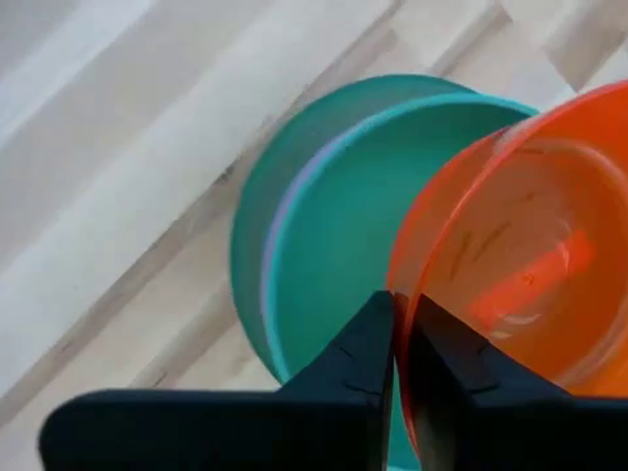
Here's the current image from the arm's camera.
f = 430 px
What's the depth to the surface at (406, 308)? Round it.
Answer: 9 cm.
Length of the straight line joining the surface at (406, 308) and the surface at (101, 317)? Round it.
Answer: 21 cm.
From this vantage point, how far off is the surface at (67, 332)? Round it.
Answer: 24 cm.
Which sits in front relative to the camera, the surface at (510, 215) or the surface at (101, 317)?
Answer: The surface at (510, 215).
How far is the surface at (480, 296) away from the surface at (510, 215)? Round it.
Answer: 3 cm.
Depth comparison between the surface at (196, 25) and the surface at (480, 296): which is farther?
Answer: The surface at (196, 25).
